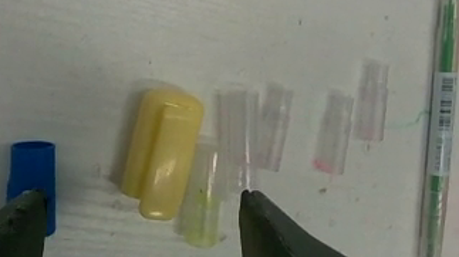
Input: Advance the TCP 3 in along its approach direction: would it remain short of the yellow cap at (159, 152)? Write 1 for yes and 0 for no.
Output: 0
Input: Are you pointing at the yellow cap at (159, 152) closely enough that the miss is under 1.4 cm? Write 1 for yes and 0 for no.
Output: 0
